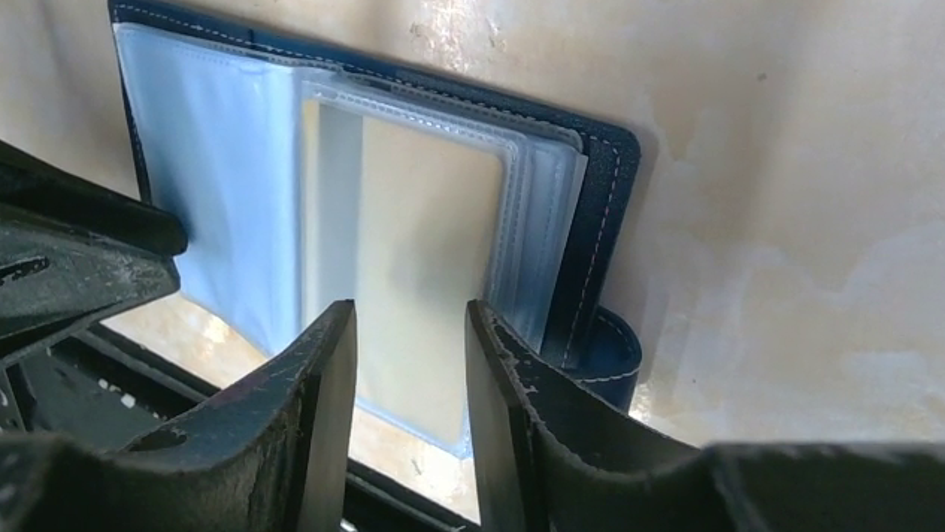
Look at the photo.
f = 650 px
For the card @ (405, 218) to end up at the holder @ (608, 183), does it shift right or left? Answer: right
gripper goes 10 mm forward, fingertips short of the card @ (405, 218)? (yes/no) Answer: yes
